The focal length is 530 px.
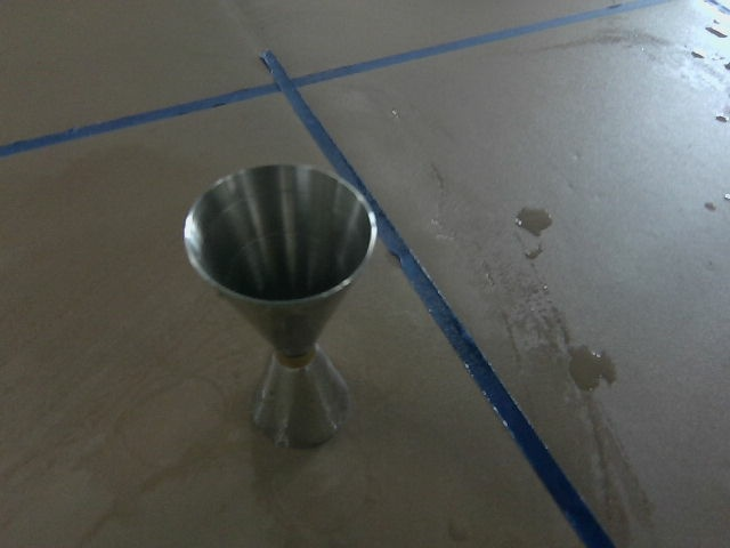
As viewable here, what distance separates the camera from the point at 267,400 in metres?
0.213

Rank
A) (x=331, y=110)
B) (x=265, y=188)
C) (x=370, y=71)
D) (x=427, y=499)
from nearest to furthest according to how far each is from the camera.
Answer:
(x=265, y=188)
(x=427, y=499)
(x=331, y=110)
(x=370, y=71)

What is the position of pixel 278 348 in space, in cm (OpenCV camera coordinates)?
(-2.8, 2.3, 17.2)

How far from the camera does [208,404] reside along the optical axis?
22.3 centimetres

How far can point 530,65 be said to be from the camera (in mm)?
387

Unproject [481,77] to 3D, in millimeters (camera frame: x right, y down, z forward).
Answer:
(82, -141, 374)

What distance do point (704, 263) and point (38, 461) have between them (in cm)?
33.2

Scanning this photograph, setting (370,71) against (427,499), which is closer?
(427,499)

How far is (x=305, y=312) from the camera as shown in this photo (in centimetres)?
14.0

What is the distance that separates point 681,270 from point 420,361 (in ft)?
0.512

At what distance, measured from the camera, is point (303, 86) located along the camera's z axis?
0.354 m

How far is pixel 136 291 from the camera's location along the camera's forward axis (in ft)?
0.827

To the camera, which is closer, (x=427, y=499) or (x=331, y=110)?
(x=427, y=499)

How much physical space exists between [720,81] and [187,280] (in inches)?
15.92

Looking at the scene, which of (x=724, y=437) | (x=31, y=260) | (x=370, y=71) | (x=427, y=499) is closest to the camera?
(x=427, y=499)

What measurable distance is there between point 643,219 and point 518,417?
15.1 centimetres

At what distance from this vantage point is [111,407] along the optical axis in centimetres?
21.9

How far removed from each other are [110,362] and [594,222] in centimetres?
26.0

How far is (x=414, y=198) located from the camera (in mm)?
301

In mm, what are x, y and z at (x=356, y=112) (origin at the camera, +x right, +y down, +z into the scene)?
(-6, -106, 342)

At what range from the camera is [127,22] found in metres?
0.385

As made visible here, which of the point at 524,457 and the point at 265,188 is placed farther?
the point at 524,457

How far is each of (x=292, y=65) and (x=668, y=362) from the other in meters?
0.293
